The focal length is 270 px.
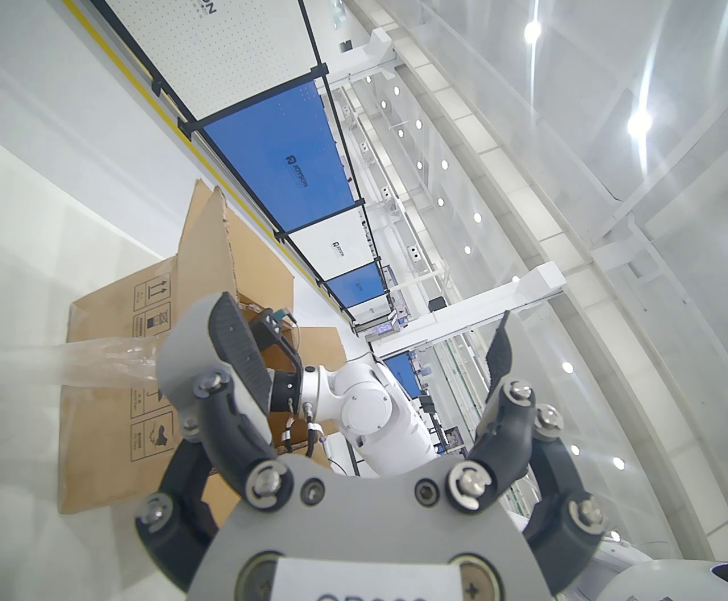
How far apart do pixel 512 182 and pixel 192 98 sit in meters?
7.587

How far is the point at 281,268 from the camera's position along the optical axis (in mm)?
573

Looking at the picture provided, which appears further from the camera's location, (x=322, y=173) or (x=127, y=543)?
(x=322, y=173)

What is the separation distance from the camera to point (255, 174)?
99.88 inches

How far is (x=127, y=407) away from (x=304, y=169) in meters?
2.849

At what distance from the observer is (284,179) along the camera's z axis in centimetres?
270.6

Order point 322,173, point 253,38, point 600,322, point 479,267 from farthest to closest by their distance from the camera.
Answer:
1. point 479,267
2. point 600,322
3. point 322,173
4. point 253,38

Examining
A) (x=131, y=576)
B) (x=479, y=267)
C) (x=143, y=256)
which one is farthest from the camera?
(x=479, y=267)

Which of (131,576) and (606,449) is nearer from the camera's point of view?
(131,576)

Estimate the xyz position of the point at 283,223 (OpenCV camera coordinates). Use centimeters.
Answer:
(-103.6, -91.6, 320.1)

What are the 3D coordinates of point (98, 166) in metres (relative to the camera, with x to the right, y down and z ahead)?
(-1.197, -0.587, 1.106)

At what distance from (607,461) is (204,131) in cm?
959.0

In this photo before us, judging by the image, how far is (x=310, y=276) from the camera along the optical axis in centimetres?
436.7

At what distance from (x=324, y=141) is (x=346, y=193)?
69.4cm

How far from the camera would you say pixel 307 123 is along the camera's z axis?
230.0 cm

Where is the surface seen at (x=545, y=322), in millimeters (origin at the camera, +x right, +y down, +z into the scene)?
(4606, 598, 7114)

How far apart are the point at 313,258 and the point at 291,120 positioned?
6.448 ft

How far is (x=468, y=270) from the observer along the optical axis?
894.4 cm

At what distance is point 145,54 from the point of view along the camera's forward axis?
1.530 m

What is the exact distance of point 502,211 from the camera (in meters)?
7.836

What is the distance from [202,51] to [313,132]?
961 mm

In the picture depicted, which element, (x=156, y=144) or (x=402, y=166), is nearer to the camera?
(x=156, y=144)

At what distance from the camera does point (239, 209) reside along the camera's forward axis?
2.521 m
